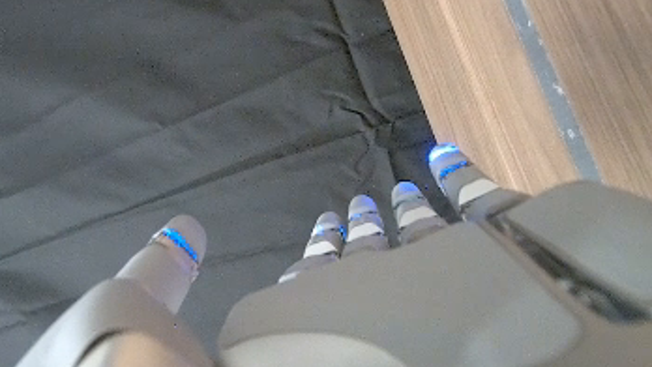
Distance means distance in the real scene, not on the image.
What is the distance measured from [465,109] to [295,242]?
283 millimetres

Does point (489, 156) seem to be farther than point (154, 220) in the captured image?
No

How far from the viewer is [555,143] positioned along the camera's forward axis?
25.7 centimetres

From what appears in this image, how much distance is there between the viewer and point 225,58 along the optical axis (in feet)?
1.830

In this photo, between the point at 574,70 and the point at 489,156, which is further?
the point at 489,156

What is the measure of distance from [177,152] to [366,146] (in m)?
0.264

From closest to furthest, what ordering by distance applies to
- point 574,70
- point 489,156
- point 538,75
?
point 574,70 → point 538,75 → point 489,156

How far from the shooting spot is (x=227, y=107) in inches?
22.06

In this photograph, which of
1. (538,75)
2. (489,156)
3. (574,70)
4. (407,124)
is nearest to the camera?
(574,70)

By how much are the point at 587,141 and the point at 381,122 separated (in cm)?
33.2

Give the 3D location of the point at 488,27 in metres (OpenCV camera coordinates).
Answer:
(0.103, -0.095, 0.283)

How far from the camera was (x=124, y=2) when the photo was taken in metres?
0.563

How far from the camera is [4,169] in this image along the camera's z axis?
58.3 centimetres

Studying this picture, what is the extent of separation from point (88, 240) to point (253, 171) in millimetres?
269

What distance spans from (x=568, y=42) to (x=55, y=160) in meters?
0.641

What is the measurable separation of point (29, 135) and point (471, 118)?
2.016 feet

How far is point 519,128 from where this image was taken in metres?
0.292

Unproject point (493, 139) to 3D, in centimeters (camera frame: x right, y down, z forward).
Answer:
(12.6, -3.3, 34.1)

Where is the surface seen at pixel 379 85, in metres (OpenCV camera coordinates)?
(0.065, -0.119, 0.548)

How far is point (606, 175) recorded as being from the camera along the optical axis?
8.76 inches

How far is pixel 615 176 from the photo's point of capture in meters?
0.217

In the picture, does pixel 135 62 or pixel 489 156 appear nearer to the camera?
pixel 489 156

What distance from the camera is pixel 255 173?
56.3 cm
